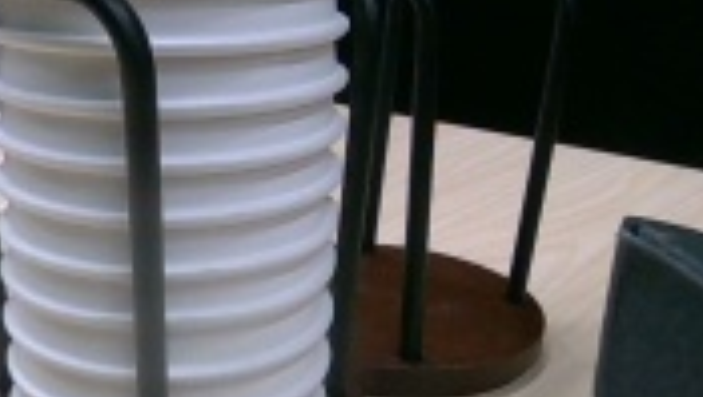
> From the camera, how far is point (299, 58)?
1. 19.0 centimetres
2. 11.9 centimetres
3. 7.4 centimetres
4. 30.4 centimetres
1.
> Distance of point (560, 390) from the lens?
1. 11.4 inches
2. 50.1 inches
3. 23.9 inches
1.
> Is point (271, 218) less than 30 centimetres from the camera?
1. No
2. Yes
2.
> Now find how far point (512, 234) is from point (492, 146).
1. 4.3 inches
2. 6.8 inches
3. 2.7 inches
2.
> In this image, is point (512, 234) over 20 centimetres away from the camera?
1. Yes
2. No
1.
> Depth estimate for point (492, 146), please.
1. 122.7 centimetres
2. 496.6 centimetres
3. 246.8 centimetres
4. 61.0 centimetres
4.
